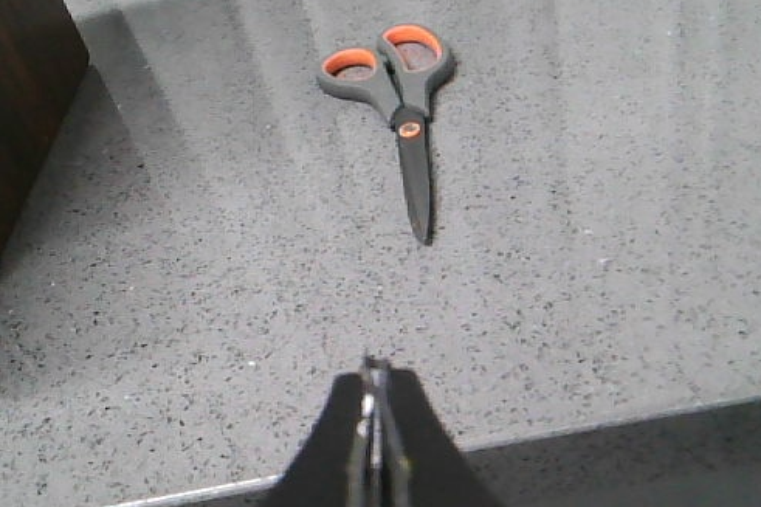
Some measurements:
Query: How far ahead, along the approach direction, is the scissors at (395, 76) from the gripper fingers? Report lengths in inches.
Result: 13.2in
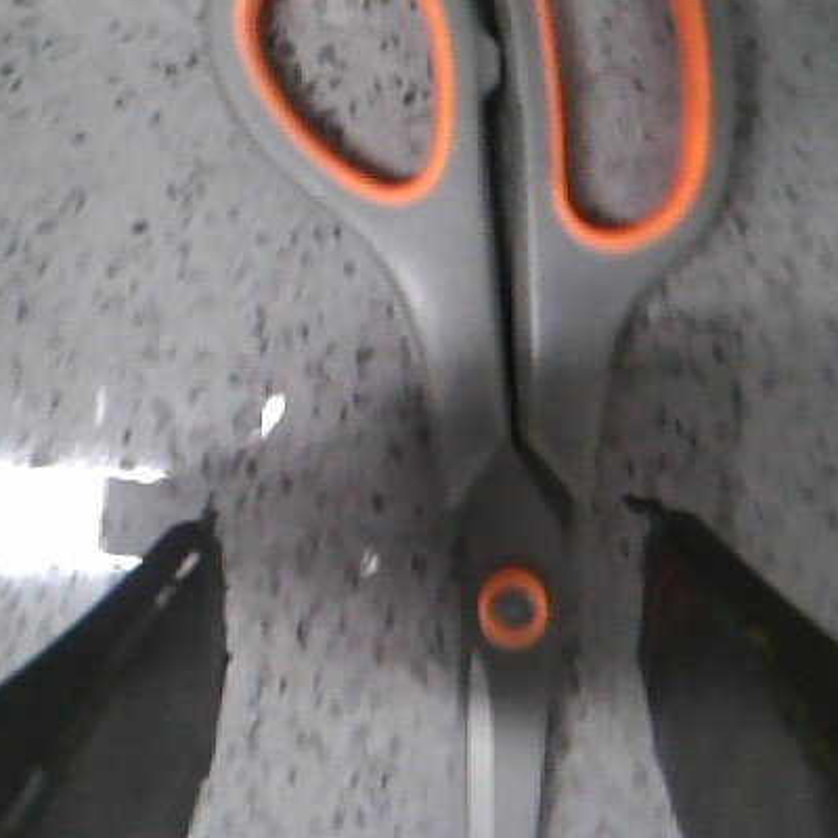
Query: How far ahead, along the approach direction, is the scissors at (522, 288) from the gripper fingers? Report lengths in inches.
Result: 2.0in
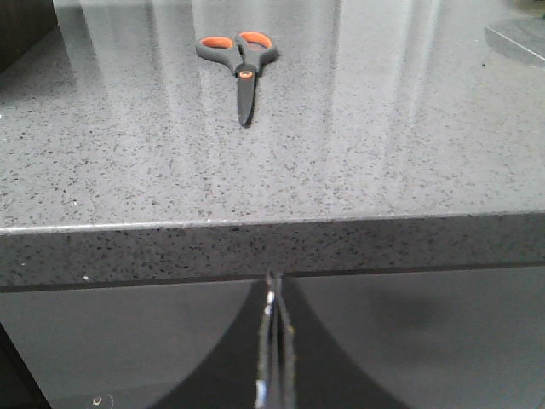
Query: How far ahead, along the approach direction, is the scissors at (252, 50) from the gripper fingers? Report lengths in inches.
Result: 12.9in
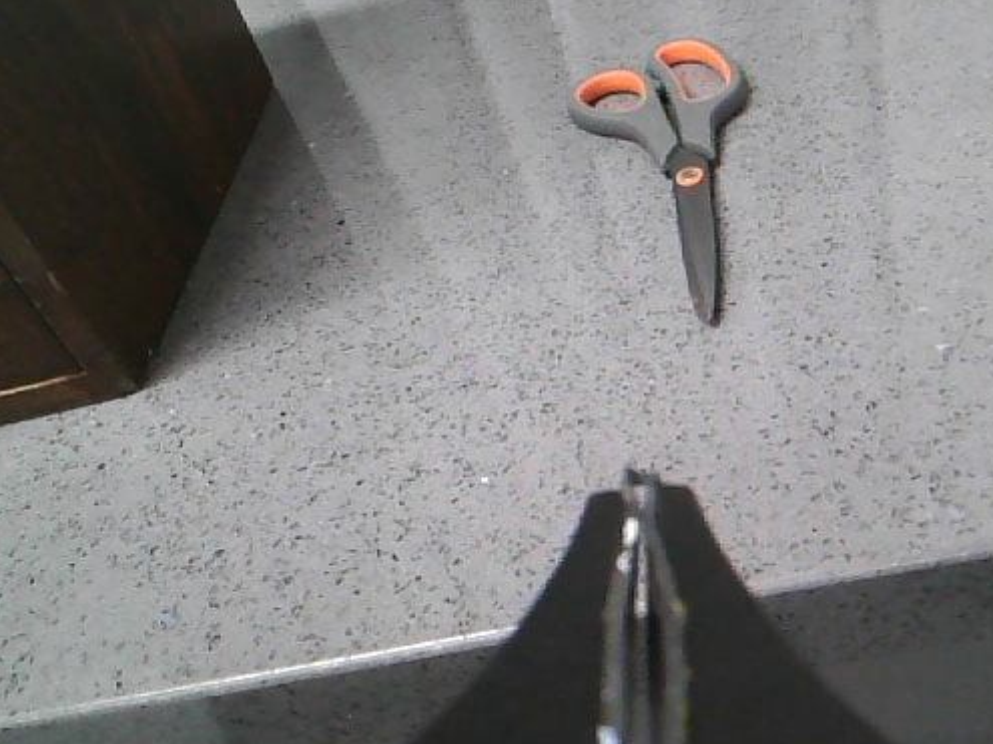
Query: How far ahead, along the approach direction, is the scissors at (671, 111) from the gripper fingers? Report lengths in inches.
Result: 13.4in
